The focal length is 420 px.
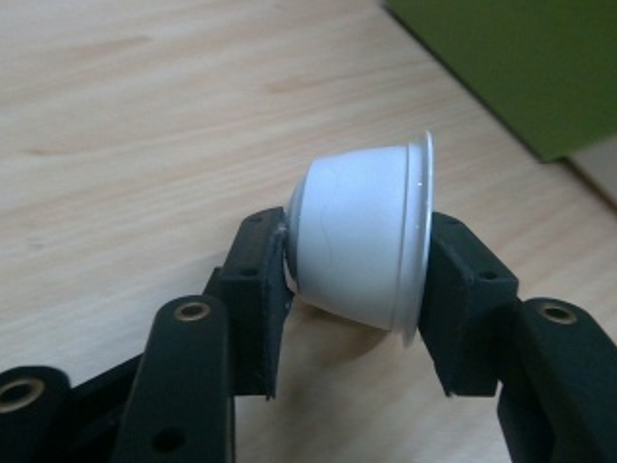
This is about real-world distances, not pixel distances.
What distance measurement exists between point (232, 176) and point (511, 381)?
11.0 cm

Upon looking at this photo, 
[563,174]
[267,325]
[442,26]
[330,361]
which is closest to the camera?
[267,325]

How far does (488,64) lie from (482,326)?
131 mm

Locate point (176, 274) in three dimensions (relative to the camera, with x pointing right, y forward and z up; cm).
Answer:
(-4.0, 12.8, -1.3)

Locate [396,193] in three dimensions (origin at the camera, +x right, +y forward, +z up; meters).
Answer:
(0.019, 0.091, 0.008)

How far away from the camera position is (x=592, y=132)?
139mm

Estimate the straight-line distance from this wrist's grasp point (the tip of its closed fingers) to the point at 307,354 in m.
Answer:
0.029

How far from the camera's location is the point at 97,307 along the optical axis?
121 mm

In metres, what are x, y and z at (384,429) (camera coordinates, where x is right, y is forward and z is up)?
(0.020, 0.109, -0.052)

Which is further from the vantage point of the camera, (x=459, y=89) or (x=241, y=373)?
(x=459, y=89)

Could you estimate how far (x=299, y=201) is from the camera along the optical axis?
0.323 ft

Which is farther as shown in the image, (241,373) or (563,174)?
(563,174)

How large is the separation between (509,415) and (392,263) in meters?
0.034

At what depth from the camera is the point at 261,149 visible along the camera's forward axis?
6.20 inches

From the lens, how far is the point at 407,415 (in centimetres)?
11.1

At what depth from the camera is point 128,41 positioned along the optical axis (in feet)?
0.613

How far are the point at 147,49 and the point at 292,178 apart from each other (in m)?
0.096

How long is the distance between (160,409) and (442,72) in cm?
18.4

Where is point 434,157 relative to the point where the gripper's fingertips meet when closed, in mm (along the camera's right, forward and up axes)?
(38, 47, 36)

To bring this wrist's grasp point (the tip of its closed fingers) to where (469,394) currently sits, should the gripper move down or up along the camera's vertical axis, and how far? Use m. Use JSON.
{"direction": "down", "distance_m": 0.023}

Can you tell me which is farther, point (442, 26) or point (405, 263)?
point (442, 26)

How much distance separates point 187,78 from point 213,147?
0.137ft

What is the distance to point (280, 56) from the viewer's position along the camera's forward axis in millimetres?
187

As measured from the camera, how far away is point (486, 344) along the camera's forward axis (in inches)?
2.97

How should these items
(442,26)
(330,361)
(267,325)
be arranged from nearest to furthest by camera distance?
(267,325) < (330,361) < (442,26)

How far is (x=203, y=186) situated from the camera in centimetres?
14.7

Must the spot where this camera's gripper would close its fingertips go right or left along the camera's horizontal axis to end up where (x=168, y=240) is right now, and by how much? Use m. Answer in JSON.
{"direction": "left", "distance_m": 0.055}
